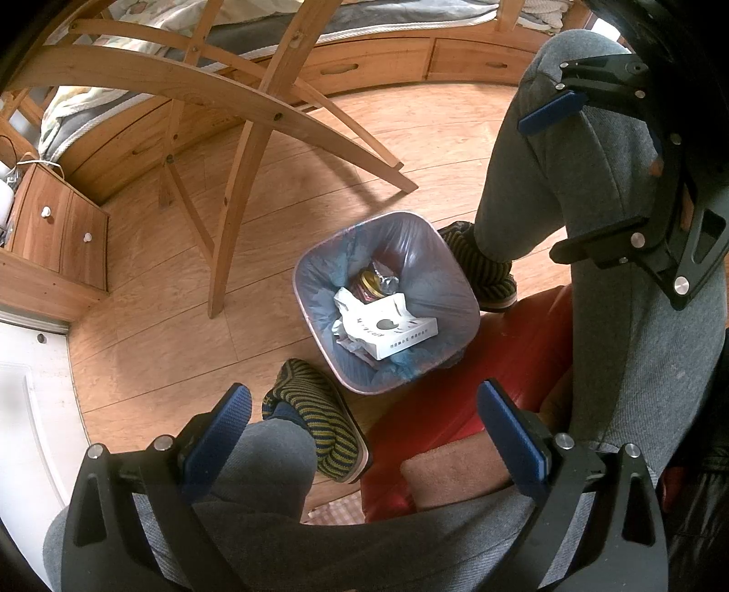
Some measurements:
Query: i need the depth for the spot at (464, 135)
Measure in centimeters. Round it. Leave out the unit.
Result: 79
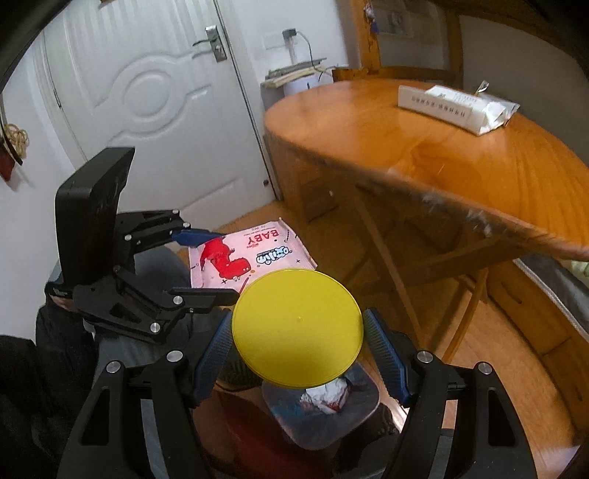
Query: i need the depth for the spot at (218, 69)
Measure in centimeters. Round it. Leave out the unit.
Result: 74
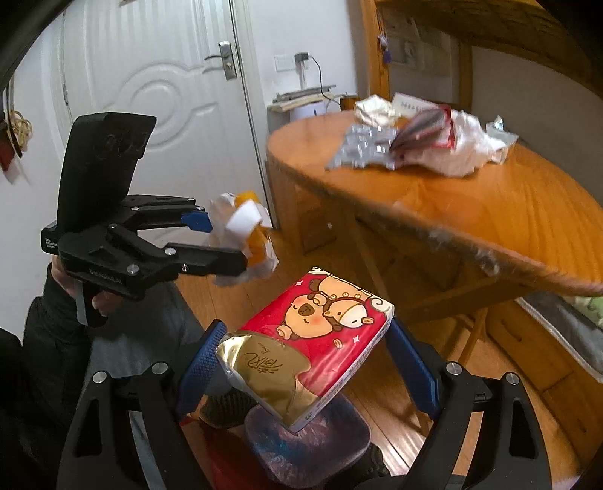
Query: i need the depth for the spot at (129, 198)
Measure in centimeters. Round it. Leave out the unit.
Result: 15
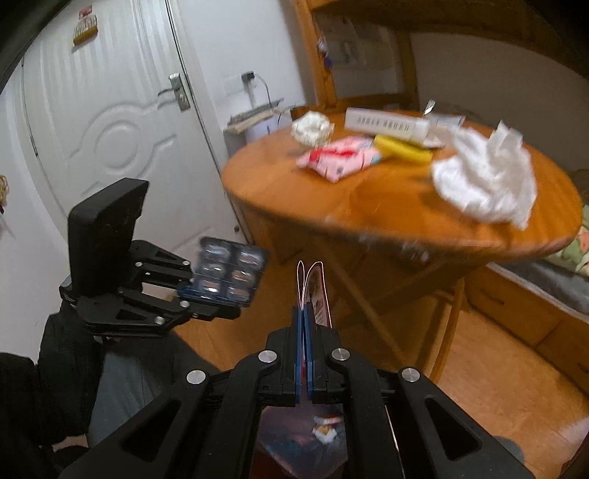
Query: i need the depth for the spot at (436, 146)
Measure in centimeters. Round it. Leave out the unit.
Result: 23
